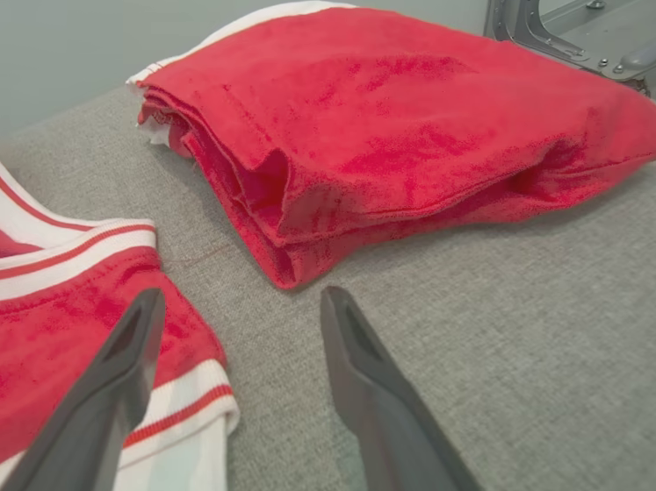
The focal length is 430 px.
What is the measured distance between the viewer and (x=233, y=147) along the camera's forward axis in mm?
128

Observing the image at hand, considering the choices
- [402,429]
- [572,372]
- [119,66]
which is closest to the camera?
[402,429]

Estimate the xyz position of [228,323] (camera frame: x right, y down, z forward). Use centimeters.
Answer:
(-3.2, 2.6, 13.7)

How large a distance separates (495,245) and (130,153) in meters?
0.173

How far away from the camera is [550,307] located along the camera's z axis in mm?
147

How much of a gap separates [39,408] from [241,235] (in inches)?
3.25

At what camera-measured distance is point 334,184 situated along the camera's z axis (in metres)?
0.123

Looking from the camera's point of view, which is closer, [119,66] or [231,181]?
[231,181]

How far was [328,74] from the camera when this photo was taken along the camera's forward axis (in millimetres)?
167

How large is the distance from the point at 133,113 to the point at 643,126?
0.790 ft

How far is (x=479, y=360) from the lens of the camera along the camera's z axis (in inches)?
5.23

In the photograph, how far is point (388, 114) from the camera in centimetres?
16.0

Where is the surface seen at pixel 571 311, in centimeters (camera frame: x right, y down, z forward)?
(7.2, 2.0, 14.6)

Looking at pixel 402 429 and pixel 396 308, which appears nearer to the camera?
pixel 402 429

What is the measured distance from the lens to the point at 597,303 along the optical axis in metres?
0.148

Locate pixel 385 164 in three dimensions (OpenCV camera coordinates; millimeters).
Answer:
(18, -27, 149)

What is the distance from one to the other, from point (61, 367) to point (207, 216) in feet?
0.266

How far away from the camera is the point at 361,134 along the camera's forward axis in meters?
0.151

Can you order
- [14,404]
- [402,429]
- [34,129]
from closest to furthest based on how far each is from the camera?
[402,429], [14,404], [34,129]

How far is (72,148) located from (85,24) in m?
0.386

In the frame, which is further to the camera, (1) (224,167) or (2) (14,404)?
(1) (224,167)

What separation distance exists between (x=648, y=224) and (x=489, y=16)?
33.31 inches

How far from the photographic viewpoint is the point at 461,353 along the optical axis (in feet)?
0.439
